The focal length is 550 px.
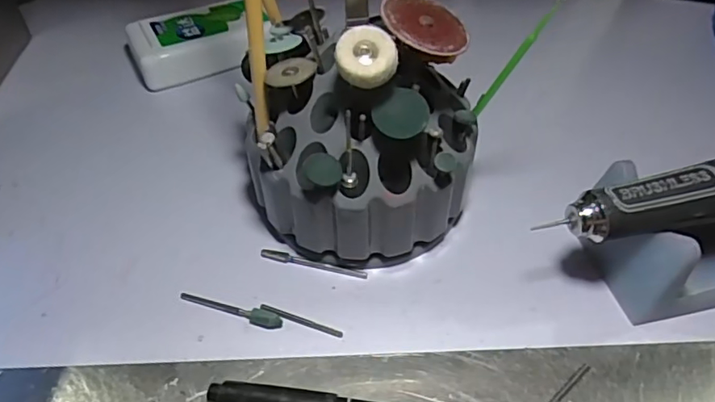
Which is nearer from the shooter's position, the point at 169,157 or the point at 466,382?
the point at 466,382

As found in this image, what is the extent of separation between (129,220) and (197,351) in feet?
0.29

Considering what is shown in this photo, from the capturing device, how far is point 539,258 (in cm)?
25.1

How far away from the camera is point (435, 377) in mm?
212

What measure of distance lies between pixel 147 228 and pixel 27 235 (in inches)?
2.17

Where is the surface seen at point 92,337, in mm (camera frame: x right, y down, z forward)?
(-108, 56, 224)

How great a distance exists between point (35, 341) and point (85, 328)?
0.02 meters

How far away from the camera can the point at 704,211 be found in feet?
0.68

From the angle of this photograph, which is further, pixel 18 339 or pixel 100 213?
pixel 100 213

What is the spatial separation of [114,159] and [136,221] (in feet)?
0.18

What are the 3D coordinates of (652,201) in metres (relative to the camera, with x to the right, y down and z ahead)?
(0.111, 0.000, 0.207)

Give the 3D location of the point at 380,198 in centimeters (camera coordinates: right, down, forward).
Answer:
(0.9, -0.1, 21.5)

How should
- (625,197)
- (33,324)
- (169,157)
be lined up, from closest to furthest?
(625,197) → (33,324) → (169,157)

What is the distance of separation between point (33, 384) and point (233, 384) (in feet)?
0.26

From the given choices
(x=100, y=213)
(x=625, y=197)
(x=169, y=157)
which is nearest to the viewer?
(x=625, y=197)

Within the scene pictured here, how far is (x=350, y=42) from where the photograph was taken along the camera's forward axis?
19.3 centimetres

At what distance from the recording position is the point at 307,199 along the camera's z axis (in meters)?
0.22

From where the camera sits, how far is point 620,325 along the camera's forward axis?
22.6 cm

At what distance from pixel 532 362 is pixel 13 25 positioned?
0.38m

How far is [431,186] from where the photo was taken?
219mm

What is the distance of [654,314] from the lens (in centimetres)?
22.0

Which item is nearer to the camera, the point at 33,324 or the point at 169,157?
the point at 33,324

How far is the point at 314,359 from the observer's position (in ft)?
0.71
